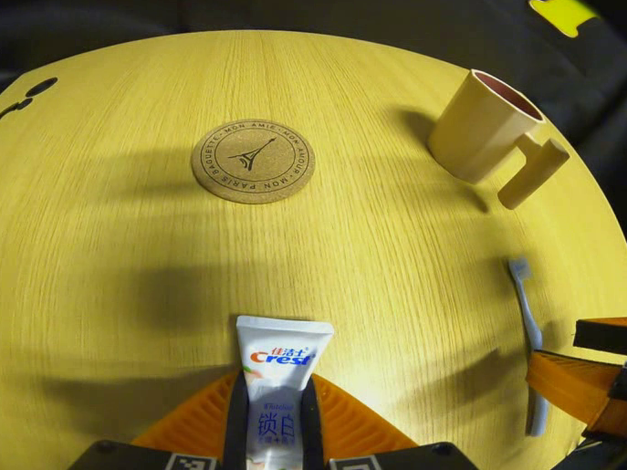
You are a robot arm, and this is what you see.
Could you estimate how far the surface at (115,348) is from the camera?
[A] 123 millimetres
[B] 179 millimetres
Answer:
A
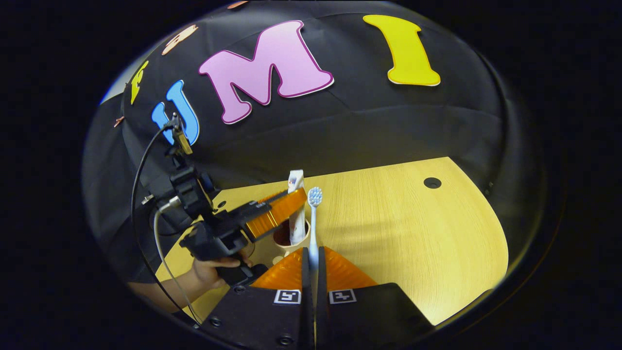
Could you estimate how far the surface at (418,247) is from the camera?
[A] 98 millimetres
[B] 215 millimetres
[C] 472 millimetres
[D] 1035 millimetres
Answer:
B
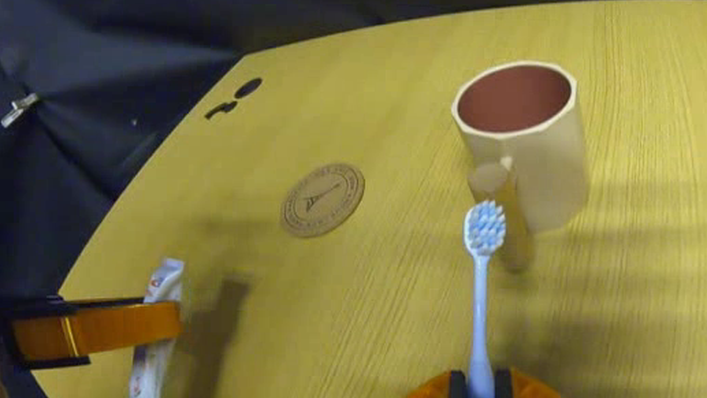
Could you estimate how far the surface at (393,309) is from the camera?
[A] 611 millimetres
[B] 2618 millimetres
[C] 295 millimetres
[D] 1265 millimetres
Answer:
C
